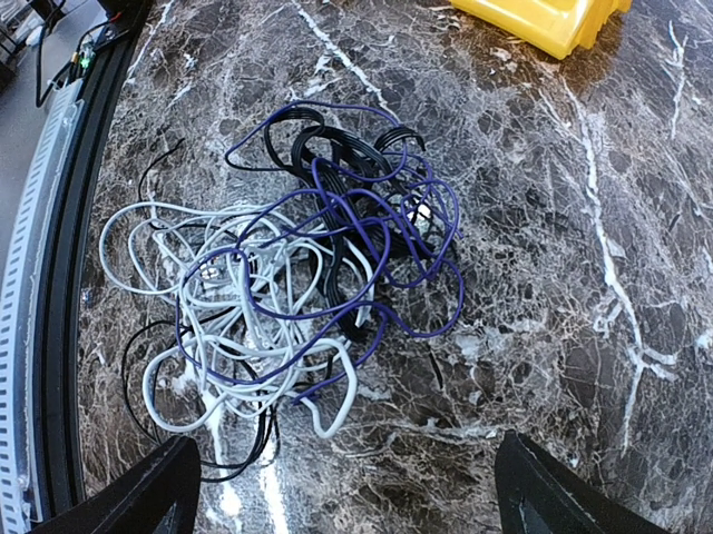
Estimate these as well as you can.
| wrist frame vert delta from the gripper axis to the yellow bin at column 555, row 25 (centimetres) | up by 14 |
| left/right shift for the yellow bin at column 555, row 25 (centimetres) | right by 12 |
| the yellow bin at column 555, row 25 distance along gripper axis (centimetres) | 16 |
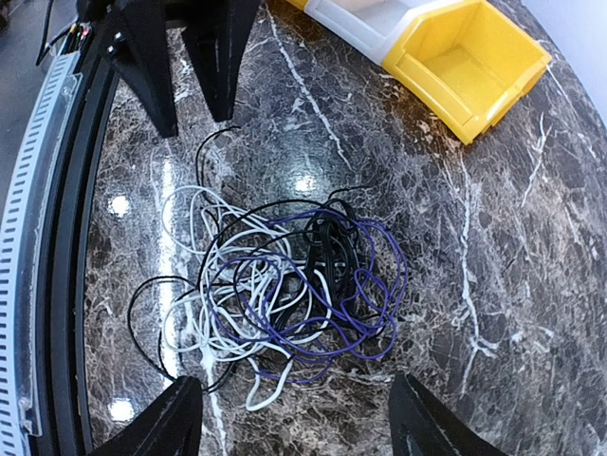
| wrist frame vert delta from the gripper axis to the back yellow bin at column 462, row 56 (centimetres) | up by 14 |
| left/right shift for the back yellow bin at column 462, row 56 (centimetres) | right by 22 |
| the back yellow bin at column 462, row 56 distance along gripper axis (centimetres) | 34 |
